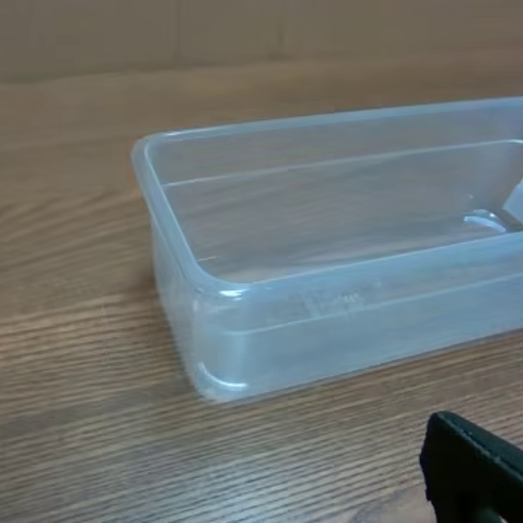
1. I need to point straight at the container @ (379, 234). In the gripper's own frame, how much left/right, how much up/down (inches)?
It's 5.7 in to the right and 2.8 in down.
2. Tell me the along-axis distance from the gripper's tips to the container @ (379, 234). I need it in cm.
Roughly 27.4 cm ahead of the tips.
